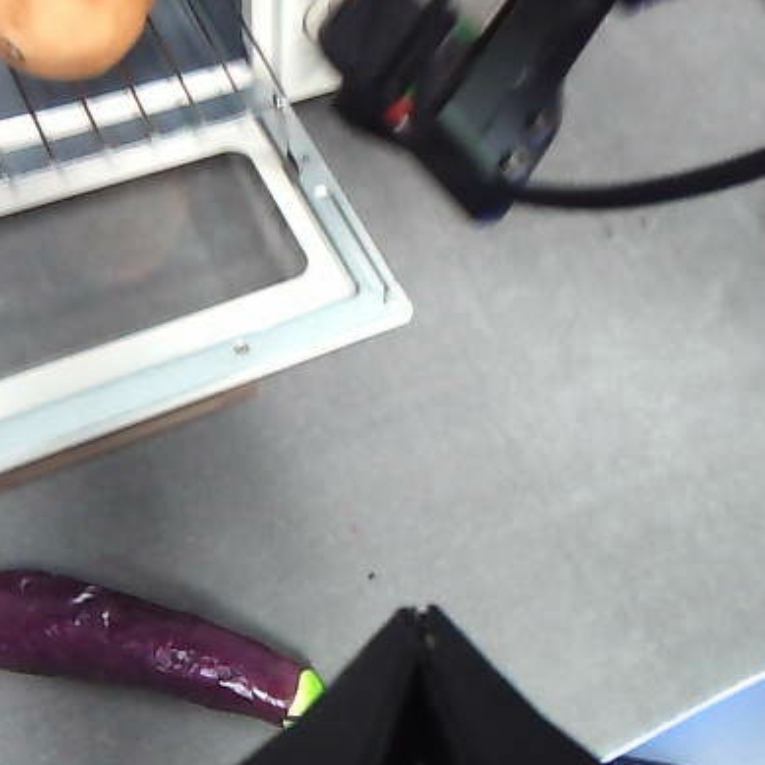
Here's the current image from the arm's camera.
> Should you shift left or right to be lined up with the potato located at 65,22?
Left.
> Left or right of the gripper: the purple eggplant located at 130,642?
Left.
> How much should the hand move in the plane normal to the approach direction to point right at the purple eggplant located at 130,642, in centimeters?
12 cm to the left, 13 cm down.
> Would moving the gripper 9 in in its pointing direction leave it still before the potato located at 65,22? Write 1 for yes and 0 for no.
1
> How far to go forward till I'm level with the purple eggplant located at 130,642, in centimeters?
22 cm.
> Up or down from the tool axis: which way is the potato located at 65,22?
Up.
